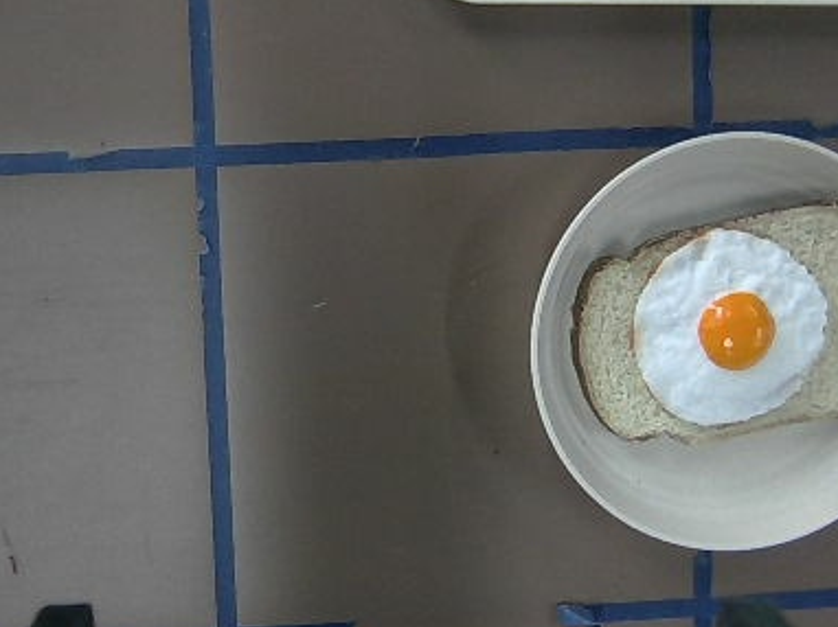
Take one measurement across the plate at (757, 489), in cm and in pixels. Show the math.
Physical size ≈ 19.9 cm
Opposite edges: (737, 132), (737, 549)
Size in pixels = 549 - 132 = 417 px
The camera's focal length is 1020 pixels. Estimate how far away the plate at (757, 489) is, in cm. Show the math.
Depth = focal length · physical size / size in pixels = 1020 · 19.9 / 417 = 48.7 cm
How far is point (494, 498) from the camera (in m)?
0.51
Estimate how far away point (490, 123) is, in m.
0.49
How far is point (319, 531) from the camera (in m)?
0.50
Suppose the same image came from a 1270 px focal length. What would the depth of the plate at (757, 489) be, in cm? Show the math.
Depth = focal length · physical size / size in pixels = 1270 · 19.9 / 417 = 60.6 cm
